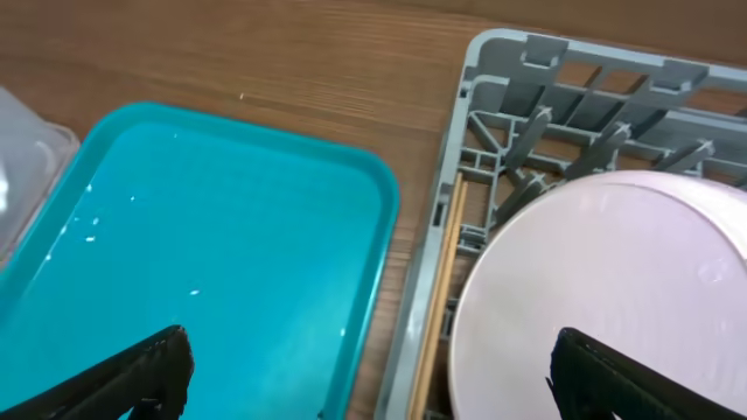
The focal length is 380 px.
Q: Tell me the along-axis distance from the gripper's tips to the teal tray at [210, 257]. [cm]
A: Approx. 20.4 cm
Q: What is the up/down distance the TCP must travel in the tool frame to align with the rack at [512, 70] (cm)?
A: 4.6 cm up
Q: You're trying to reach the teal tray at [210, 257]. Move left or right?
A: Left
Q: what sideways move puts the gripper in line with the rack at [512, 70] (cm)?
A: 11.2 cm right
